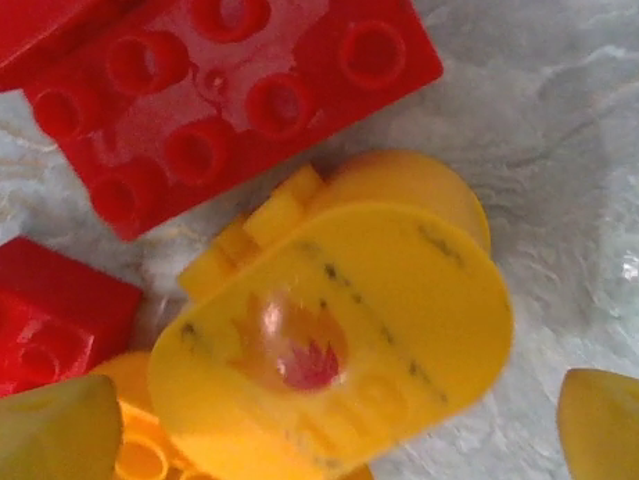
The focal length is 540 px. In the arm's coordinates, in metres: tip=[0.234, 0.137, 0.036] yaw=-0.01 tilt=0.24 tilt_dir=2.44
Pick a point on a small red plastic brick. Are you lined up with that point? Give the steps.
Small red plastic brick: pixel (35, 318)
Going straight down, the gripper lands at: (340, 399)
Error right in the picture ≈ -0.062 m
Error up in the picture ≈ 0.008 m
Picture right, in the arm's axes = (cos(yaw), sin(yaw)) = (cos(-0.01), sin(-0.01)) = (1.000, -0.010)
Picture up, in the arm's axes = (-sin(yaw), cos(yaw)) = (0.010, 1.000)
Move = error right × picture right + error up × picture up = -0.062 × (1.000, -0.010) + 0.008 × (0.010, 1.000) = (-0.062, 0.009) m
Goal = tip + move = (0.234, 0.137) + (-0.062, 0.009) = (0.172, 0.146) m
Length of the move = √((-0.062)² + 0.009²) = 0.063 m
Lined up (within 0.02 m)? 0.063 ≥ 0.02, so no
